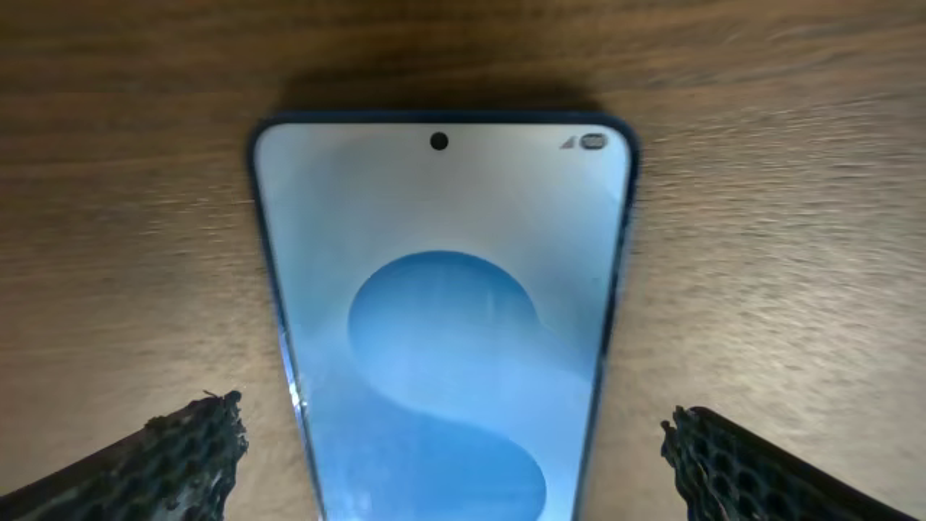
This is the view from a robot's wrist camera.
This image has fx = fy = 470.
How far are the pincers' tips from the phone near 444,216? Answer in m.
0.043
